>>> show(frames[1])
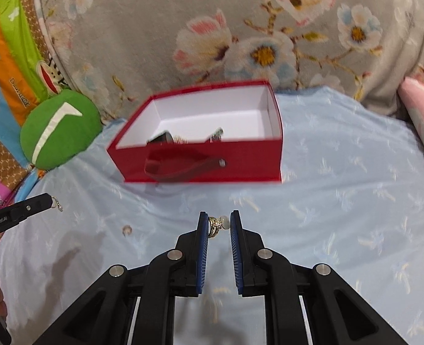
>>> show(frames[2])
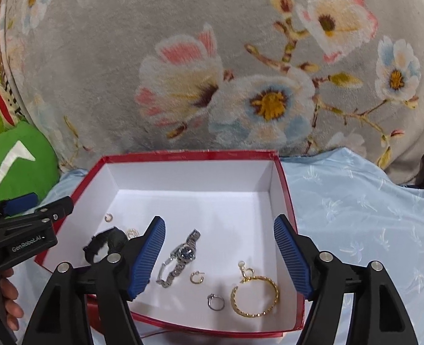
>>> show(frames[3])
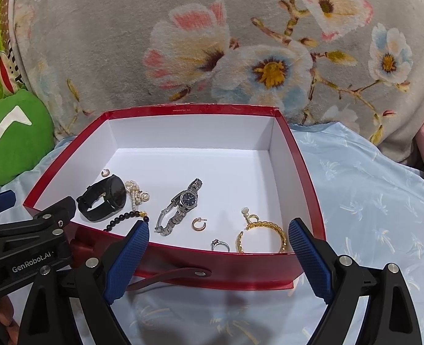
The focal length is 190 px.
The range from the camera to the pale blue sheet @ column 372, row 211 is 24.8 centimetres.
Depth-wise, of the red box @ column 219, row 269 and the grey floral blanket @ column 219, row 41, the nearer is the red box.
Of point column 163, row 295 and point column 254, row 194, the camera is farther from point column 254, row 194.
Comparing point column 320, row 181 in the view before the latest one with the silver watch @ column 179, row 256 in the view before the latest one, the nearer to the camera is the silver watch @ column 179, row 256 in the view before the latest one.
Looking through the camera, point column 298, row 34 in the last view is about 26.0 centimetres away.
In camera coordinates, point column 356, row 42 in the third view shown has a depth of 23.6 centimetres.
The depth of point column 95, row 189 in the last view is 25.8 centimetres.
